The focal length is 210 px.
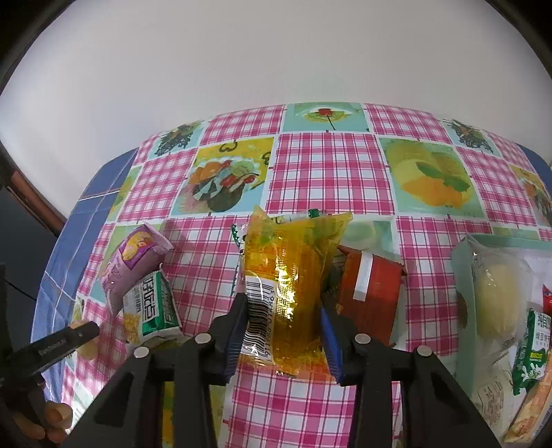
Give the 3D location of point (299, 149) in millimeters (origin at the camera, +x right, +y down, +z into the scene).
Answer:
(23, -109, 230)

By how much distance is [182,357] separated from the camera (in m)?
0.063

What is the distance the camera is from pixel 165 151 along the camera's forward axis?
0.974 ft

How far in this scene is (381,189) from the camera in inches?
7.29

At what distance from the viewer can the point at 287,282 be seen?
105 millimetres

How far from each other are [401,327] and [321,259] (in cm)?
8.5

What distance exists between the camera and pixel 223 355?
7.0cm

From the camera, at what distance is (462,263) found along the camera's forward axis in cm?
11.5

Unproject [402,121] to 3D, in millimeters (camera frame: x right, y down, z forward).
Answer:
(171, -169, 225)

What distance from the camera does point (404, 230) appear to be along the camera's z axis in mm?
163

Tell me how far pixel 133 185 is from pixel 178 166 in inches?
3.95

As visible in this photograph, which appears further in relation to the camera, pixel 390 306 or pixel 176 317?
pixel 176 317

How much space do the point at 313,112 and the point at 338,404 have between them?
0.330 m

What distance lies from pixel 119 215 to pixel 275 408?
328 millimetres

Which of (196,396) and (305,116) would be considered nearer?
(196,396)

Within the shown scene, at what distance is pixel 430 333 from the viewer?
11.8cm

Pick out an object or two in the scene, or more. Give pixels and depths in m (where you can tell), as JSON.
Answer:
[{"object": "red packet", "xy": [369, 289], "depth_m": 0.122}, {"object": "pink checked cloth", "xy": [331, 172], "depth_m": 0.205}, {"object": "pale tray", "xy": [462, 262]}, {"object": "wrapped yellow bun", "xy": [497, 300]}, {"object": "yellow transparent snack packet", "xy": [290, 276]}]

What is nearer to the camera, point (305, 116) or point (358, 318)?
point (358, 318)
